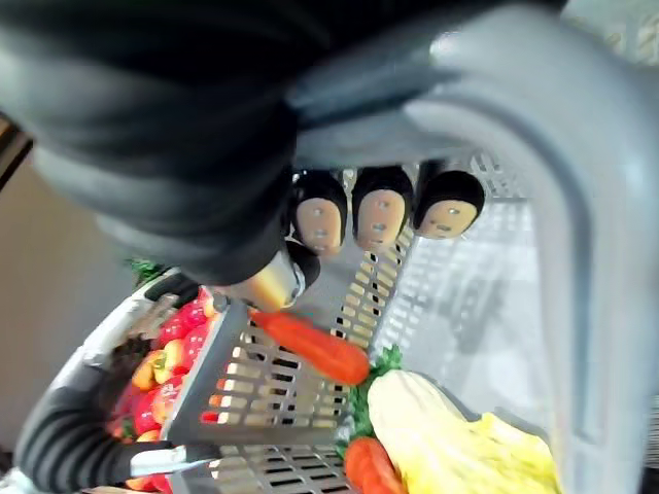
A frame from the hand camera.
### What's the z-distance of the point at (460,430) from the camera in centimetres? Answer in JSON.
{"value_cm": 23.7}

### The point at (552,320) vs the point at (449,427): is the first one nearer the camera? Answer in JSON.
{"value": true}

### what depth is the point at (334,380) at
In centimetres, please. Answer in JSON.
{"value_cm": 27.4}

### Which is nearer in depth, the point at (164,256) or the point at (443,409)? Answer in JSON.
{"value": "point at (164,256)"}

